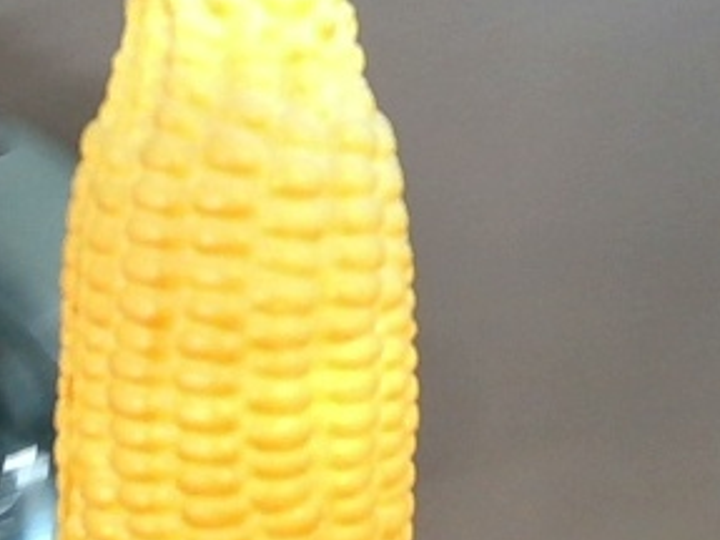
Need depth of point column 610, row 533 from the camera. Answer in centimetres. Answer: Depth: 41.8 cm.
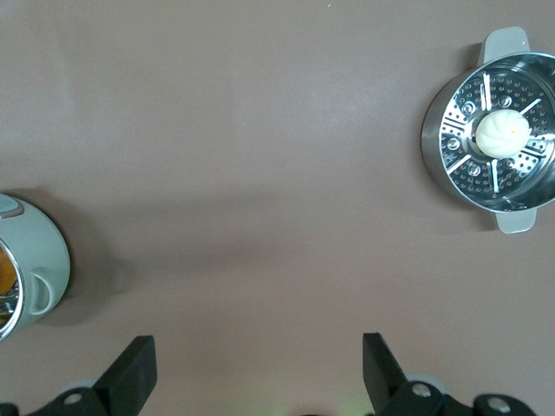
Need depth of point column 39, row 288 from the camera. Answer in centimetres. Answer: Depth: 57.0 cm.
